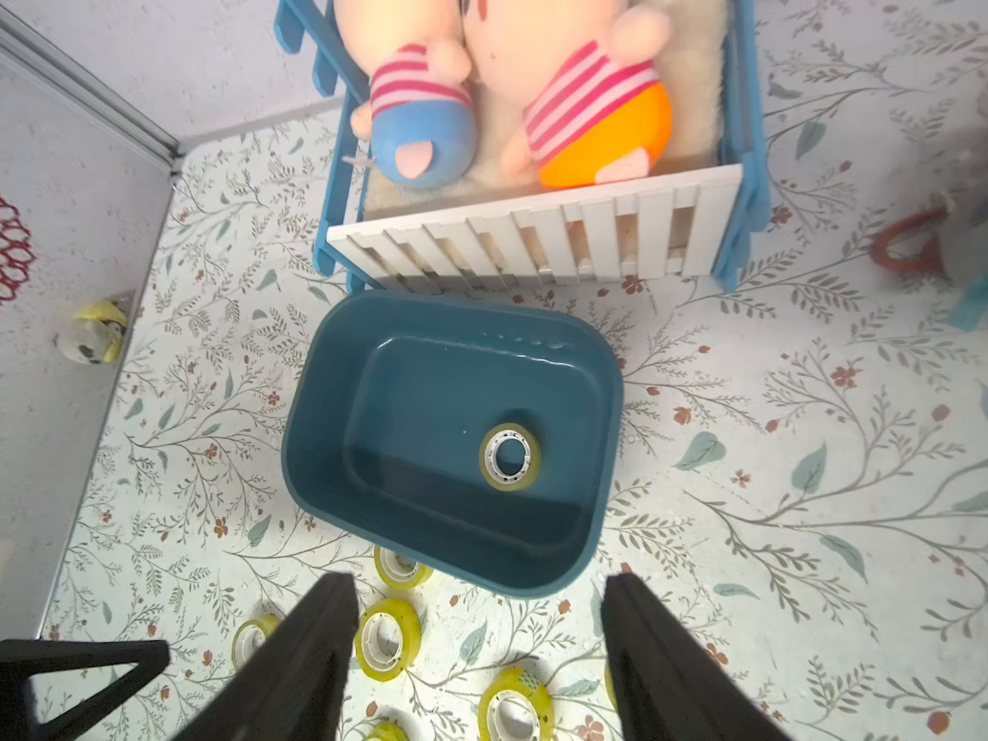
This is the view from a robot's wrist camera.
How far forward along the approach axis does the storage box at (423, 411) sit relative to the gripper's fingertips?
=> approx. 0.244 m
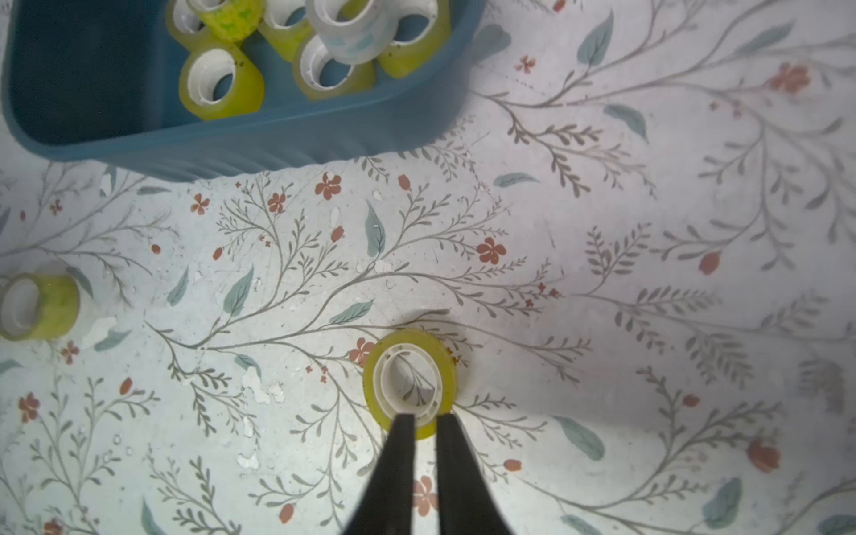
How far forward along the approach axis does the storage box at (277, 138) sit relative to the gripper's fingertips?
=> approx. 0.083 m
